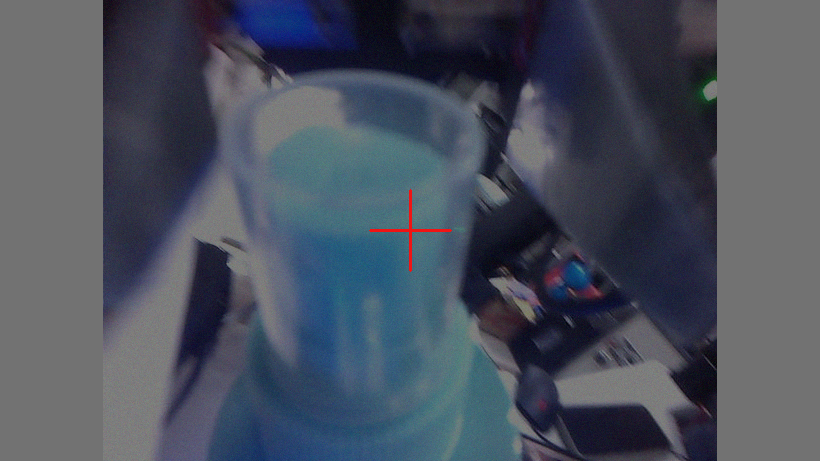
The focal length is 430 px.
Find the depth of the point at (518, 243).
About 36.2 centimetres.
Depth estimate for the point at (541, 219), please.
About 35.9 centimetres.
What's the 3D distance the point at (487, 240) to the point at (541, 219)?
About 4.8 centimetres.
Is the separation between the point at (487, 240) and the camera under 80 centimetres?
Yes.
